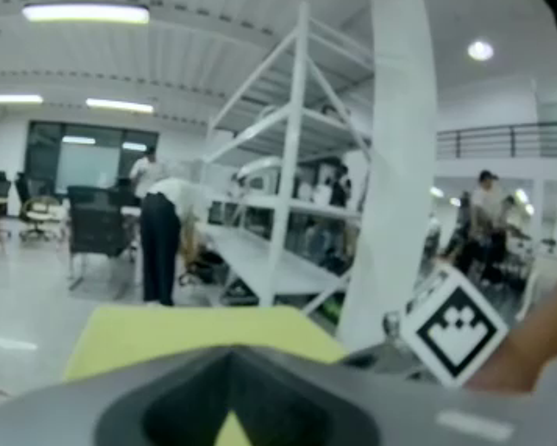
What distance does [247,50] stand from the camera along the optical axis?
254.2 centimetres

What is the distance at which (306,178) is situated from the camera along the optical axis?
7.368 meters

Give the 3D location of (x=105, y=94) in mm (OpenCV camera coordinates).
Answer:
(-2988, -2398, 3181)

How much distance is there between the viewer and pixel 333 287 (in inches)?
46.54

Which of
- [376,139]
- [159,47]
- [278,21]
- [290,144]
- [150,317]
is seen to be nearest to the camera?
[150,317]

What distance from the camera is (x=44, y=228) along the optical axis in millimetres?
2796

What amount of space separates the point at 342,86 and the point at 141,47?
268.6 cm

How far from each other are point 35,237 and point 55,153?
1992mm

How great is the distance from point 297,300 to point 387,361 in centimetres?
175.1

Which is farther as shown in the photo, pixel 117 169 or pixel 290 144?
pixel 117 169

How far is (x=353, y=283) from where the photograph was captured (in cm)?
113.3

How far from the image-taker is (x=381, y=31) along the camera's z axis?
3.485ft

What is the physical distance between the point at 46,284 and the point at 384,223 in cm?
270.0

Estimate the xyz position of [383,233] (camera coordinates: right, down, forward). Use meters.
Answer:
(0.474, 0.044, 1.057)

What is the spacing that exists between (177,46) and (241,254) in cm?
275.9

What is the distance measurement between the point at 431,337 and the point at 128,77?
453.4 centimetres

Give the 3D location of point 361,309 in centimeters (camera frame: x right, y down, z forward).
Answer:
(40.2, 40.5, 108.3)

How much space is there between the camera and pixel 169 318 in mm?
533

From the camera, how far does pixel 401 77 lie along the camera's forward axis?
0.989m

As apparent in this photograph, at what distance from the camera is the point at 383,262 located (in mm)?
1042

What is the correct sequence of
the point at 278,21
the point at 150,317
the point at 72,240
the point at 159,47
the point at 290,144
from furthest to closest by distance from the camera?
the point at 159,47
the point at 278,21
the point at 72,240
the point at 290,144
the point at 150,317

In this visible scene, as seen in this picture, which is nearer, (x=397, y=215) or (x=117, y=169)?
(x=397, y=215)

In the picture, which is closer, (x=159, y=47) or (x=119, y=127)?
(x=159, y=47)
